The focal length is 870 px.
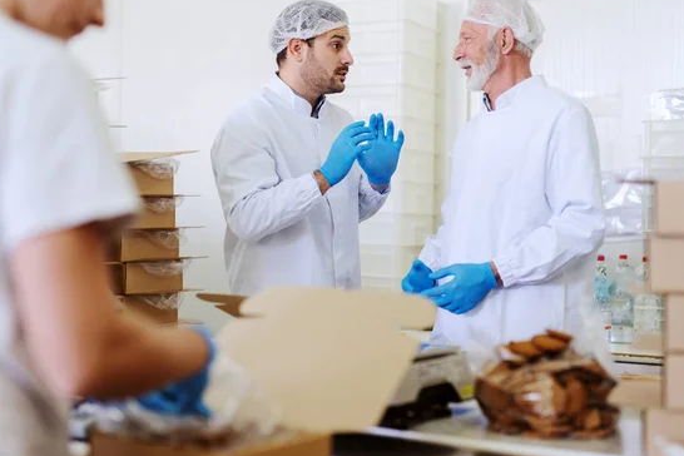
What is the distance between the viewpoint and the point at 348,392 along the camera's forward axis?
0.92 meters

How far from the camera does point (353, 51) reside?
3.79 meters

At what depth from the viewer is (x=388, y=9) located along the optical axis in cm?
369

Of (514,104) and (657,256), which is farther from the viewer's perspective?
(514,104)

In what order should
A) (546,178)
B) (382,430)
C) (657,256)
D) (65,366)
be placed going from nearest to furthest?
1. (65,366)
2. (657,256)
3. (382,430)
4. (546,178)

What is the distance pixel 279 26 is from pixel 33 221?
2.29 meters

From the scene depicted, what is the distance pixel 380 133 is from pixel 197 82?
207 centimetres

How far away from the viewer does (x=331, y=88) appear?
2.82 m

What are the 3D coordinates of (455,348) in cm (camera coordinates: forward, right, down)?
(148, 19, 20)

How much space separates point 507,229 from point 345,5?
70.0 inches

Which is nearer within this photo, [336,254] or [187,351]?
[187,351]

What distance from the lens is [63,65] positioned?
2.35 ft

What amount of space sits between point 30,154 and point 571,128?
74.6 inches

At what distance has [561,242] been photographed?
7.33ft

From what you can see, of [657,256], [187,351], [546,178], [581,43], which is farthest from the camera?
[581,43]

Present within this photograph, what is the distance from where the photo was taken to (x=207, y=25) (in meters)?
4.53

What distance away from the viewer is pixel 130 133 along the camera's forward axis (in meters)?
4.68

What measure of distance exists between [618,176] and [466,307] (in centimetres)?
147

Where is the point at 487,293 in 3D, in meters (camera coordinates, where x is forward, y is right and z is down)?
(2.41, 0.40, 0.18)

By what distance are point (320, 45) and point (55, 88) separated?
2179 mm

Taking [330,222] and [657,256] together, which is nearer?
[657,256]

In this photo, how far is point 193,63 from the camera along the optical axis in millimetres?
4556

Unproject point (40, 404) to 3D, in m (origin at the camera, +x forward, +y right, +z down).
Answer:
(0.78, -0.27, 0.16)
